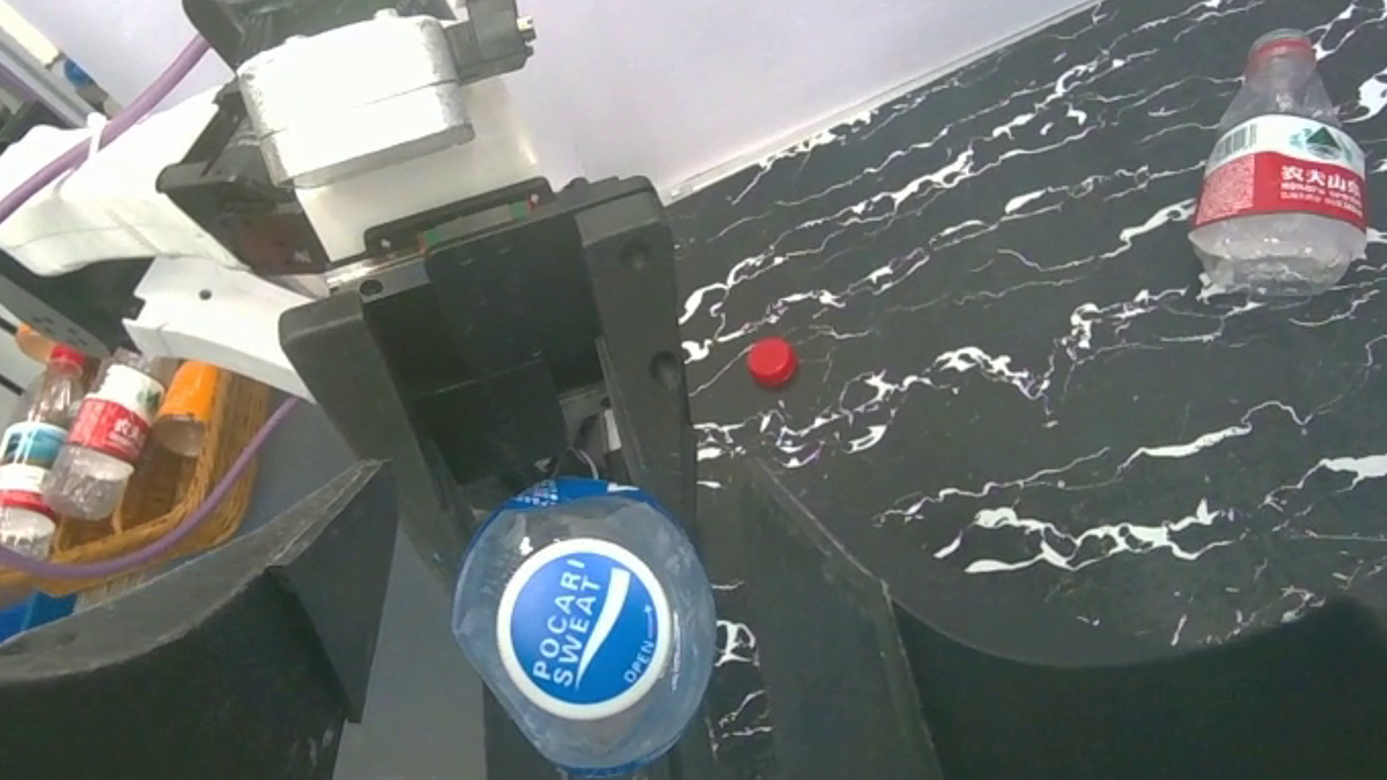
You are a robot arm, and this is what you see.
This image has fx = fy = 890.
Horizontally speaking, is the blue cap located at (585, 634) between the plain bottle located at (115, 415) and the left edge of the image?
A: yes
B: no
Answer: B
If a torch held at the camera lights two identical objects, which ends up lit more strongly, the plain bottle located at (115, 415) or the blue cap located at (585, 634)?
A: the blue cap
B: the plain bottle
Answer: A
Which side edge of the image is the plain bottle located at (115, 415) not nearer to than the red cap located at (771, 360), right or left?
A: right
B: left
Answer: A
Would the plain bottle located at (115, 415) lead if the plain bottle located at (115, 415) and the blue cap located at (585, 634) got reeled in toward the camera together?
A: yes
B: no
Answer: B
